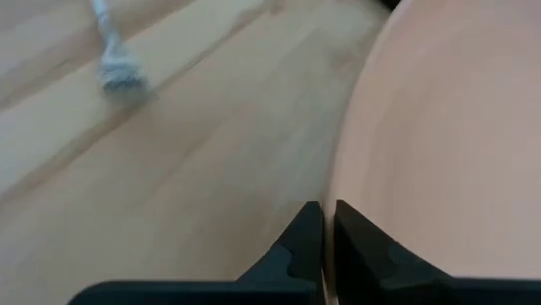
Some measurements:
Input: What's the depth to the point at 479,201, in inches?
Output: 5.2 inches from the camera.
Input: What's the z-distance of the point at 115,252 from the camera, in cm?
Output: About 17.1 centimeters.
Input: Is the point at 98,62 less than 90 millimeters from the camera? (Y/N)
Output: N
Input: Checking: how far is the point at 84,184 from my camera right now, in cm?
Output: 18.1 centimeters from the camera.
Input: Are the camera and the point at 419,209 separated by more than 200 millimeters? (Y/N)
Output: N
